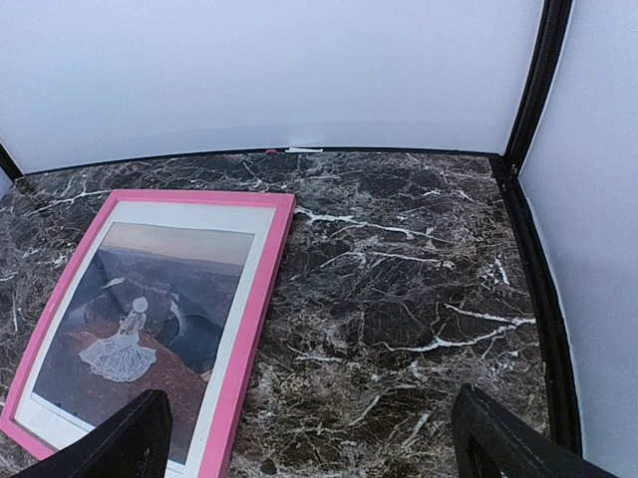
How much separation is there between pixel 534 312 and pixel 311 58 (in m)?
0.462

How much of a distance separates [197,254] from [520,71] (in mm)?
551

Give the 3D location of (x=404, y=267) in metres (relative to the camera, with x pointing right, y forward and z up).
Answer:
(0.114, 0.402, -0.033)

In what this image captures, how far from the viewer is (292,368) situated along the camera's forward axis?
1.114 ft

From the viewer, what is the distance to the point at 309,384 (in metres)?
0.327

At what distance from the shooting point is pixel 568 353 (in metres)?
0.335

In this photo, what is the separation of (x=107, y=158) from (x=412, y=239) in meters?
0.644

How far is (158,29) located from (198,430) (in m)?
0.551

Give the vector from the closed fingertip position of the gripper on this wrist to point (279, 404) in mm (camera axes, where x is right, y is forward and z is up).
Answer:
(-31, 223, -115)

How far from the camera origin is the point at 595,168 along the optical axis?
12.30 inches

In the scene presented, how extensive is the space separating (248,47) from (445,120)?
333mm

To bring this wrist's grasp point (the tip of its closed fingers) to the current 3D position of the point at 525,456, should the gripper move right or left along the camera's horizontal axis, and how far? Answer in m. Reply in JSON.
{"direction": "right", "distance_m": 0.046}

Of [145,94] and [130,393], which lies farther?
[145,94]

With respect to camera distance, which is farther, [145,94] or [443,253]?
[145,94]

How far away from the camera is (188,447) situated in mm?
285

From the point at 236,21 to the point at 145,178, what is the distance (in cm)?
32.0

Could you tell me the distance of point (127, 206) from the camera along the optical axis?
510 millimetres

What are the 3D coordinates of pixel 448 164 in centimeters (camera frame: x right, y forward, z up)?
(22.0, 50.6, 12.0)

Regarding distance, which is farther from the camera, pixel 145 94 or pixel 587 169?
pixel 145 94

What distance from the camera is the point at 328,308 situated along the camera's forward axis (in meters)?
0.380

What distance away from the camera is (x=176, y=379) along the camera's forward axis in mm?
331

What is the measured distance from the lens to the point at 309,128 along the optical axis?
55.7cm

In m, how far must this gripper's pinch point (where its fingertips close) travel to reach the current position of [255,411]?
0.258

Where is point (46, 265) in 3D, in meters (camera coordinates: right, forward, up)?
(-0.454, 0.466, -0.044)

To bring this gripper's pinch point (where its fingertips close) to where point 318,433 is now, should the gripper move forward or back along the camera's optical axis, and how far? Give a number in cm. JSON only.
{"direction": "forward", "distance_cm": 20.2}
